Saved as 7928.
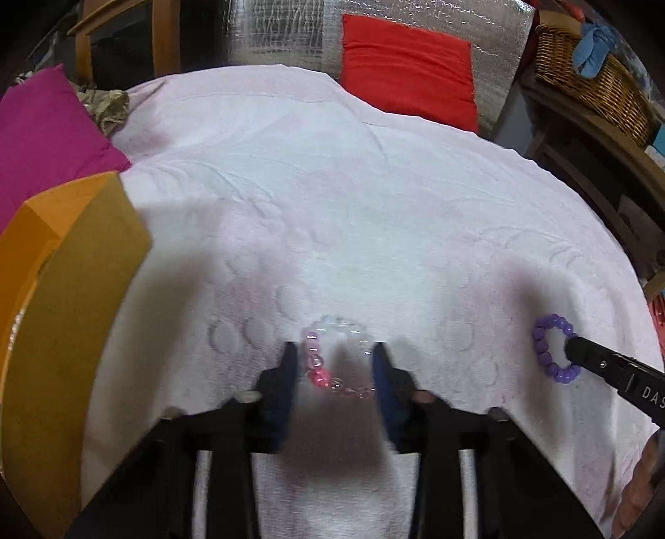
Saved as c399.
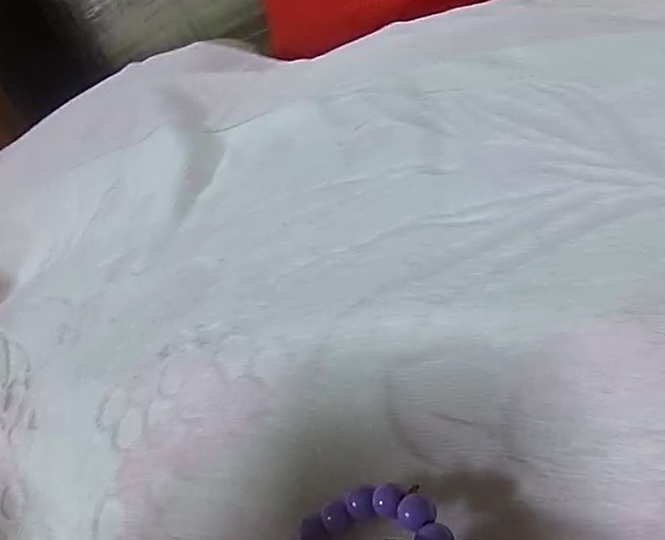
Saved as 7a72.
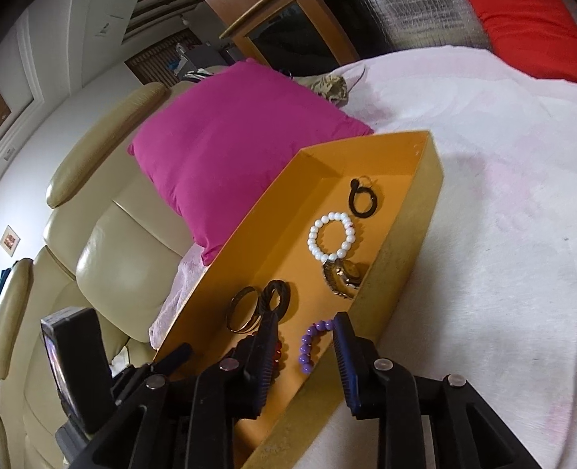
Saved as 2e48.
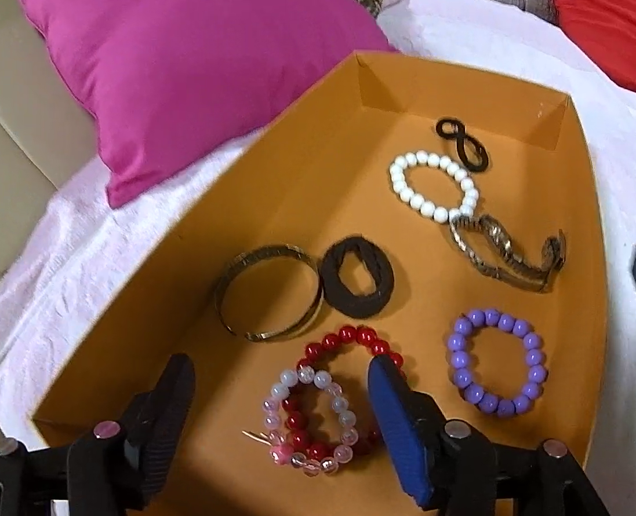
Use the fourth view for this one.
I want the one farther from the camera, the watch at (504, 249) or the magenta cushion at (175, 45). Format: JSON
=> {"estimate": "magenta cushion"}
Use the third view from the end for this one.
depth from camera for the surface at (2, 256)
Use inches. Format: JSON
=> {"estimate_in": 21.4}
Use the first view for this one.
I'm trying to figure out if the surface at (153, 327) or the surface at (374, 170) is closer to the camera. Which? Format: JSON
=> {"estimate": "surface at (153, 327)"}
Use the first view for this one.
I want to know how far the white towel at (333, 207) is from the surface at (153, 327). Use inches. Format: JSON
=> {"estimate_in": 5.7}
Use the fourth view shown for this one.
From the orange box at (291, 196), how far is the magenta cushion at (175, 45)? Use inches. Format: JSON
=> {"estimate_in": 6.4}
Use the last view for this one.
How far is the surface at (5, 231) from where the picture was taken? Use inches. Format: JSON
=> {"estimate_in": 9.4}
